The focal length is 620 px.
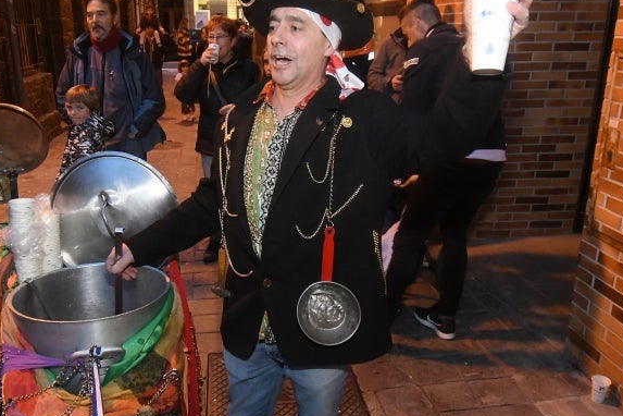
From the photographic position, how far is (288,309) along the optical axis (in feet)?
6.80

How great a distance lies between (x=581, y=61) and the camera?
18.0 feet

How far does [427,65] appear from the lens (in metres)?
3.78

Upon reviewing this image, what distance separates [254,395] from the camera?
7.50ft

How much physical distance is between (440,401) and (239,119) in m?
2.04

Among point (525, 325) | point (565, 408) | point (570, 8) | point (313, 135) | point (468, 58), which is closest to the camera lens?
point (468, 58)

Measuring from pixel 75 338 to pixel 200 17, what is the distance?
1196 inches

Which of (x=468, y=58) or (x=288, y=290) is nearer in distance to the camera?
(x=468, y=58)

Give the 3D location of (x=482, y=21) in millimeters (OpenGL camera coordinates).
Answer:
(397, 438, -1530)

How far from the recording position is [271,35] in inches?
82.7

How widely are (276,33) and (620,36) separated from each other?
2.17m

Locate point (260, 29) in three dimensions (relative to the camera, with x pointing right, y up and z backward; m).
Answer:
(-0.18, 0.63, -2.23)

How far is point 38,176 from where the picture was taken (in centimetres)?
798

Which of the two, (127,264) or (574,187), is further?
(574,187)

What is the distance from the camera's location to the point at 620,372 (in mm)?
3406

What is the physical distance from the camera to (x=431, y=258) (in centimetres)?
530

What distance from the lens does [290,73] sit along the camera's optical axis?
2.05m

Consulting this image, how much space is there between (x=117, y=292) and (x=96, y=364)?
46 cm

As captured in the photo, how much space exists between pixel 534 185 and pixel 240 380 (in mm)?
4211

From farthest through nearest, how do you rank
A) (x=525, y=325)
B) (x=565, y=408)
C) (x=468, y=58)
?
(x=525, y=325)
(x=565, y=408)
(x=468, y=58)

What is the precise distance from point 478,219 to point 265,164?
4007 millimetres

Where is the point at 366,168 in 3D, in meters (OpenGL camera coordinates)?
(0.17, 0.13, -2.02)

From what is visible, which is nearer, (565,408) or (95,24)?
(565,408)
